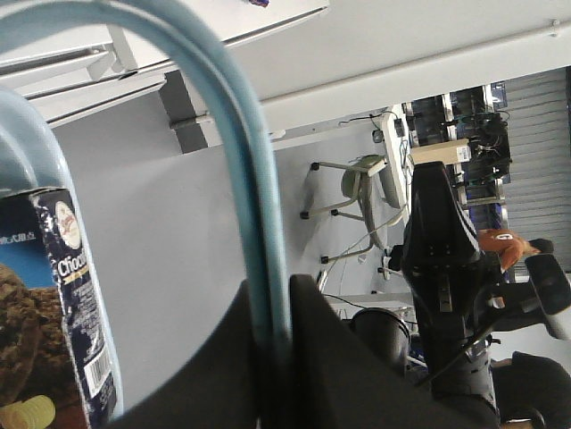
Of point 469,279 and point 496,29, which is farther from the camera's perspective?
point 496,29

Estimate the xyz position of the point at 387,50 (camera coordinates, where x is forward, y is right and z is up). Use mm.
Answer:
(1349, 342, 436)

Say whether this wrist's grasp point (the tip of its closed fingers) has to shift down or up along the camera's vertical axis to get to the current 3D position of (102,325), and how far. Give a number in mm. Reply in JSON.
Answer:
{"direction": "down", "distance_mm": 38}

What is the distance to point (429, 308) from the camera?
34.5 cm

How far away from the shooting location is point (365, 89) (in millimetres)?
1429

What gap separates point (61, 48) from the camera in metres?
0.352

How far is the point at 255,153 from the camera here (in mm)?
90

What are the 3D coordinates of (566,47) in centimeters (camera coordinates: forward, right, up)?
(122.9, 81.0, 40.5)

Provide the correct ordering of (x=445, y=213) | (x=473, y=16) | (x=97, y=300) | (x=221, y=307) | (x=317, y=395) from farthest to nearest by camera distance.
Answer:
1. (x=221, y=307)
2. (x=473, y=16)
3. (x=445, y=213)
4. (x=97, y=300)
5. (x=317, y=395)

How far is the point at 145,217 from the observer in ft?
4.963

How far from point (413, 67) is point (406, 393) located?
4.640 feet

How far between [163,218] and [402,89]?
932 mm

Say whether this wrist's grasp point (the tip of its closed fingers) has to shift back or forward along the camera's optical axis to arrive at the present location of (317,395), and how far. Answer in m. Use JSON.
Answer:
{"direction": "back", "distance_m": 0.055}

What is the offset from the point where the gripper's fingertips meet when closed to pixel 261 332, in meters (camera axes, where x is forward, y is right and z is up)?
(-0.034, -0.003, 0.003)

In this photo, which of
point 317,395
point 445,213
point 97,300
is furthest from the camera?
point 445,213

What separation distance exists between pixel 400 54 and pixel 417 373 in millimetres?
1148

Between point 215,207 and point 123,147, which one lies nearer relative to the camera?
point 123,147

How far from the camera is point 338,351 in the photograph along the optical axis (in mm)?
78

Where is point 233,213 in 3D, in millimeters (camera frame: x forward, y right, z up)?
(1989, -192, -88)

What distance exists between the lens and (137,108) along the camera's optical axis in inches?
59.73

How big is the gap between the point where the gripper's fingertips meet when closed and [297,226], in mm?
2653

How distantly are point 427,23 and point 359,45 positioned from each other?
0.660 ft

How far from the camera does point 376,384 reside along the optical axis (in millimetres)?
68

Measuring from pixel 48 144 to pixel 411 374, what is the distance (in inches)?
13.68

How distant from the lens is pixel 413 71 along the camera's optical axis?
1362 mm

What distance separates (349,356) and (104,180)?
1.393 m

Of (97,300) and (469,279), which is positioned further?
(469,279)
